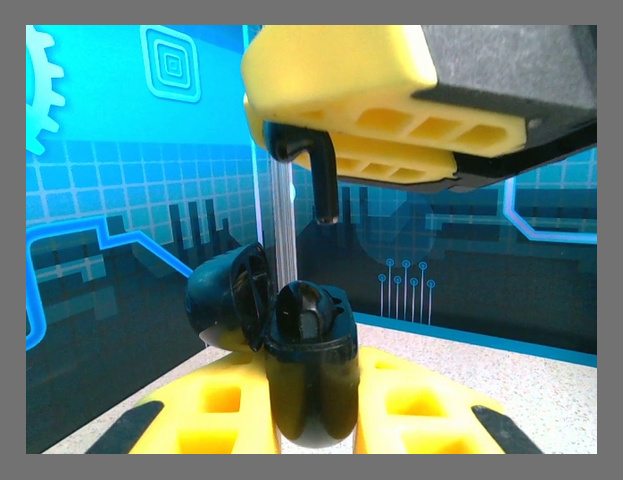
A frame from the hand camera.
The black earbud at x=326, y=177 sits 85 millimeters from the camera.
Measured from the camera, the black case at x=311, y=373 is 65 millimeters away.
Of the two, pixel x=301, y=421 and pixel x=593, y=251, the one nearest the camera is pixel x=301, y=421.
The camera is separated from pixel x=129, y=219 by 550 millimeters.
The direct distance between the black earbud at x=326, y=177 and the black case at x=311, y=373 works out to 45 millimeters.
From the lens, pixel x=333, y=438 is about 70 millimeters away.
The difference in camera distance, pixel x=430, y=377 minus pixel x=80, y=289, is -419 millimeters.
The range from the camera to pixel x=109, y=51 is 508 millimeters.
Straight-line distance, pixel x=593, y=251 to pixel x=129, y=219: 785 millimeters.
